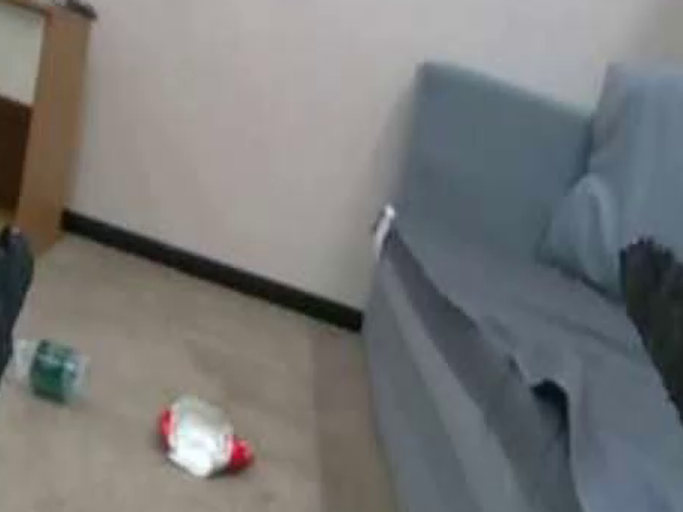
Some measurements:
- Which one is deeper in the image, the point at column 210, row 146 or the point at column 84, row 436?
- The point at column 210, row 146 is more distant.
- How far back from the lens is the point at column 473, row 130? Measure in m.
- 1.81 meters, roughly.
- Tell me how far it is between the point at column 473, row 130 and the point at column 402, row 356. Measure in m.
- 0.70 meters or so.
